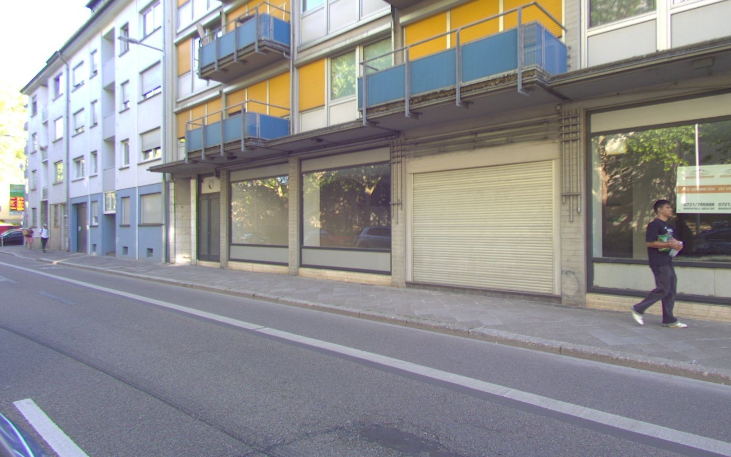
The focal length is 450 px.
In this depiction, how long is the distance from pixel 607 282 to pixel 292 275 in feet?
27.8

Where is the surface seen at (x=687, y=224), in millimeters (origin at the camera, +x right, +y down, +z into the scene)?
(12725, -143, 17347)

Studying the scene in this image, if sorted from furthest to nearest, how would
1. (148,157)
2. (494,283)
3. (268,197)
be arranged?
(148,157), (268,197), (494,283)

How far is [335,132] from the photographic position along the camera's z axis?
10.5m

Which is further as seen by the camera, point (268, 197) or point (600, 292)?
point (268, 197)

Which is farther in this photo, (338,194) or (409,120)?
(338,194)

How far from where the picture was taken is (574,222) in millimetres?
7769

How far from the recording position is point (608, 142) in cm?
831

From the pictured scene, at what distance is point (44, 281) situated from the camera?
14.9 meters

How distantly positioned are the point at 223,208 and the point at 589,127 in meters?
12.2

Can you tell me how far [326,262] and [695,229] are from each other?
14.8m

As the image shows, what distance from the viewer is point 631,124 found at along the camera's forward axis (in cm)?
719

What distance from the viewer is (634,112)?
7158 millimetres

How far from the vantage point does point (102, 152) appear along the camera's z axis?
2522 centimetres

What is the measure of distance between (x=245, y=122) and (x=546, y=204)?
8.19 meters

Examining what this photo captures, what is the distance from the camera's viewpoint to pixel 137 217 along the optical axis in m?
21.5

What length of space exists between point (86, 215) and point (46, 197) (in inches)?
342

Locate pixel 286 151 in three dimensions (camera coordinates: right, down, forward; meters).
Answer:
(-2.28, -2.17, 13.07)

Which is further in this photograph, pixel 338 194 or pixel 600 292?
pixel 338 194

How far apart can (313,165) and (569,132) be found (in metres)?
7.10

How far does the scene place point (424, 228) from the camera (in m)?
10.1

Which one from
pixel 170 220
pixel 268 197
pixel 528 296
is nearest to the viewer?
pixel 528 296

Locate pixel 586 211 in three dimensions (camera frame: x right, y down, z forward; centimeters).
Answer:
(379, -29, 760)
